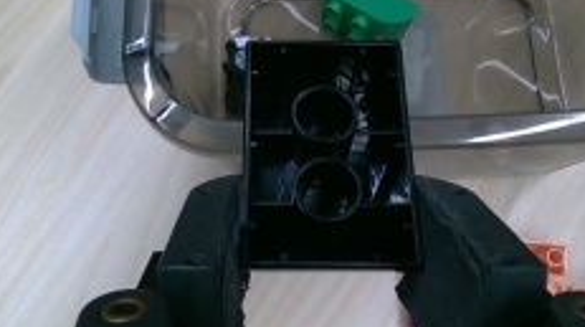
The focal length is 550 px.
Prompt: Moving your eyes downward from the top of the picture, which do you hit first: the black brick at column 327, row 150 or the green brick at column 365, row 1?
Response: the green brick

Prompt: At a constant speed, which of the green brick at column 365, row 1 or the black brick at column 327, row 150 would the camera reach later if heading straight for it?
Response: the green brick

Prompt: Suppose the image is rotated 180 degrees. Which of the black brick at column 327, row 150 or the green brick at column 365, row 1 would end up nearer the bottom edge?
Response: the green brick

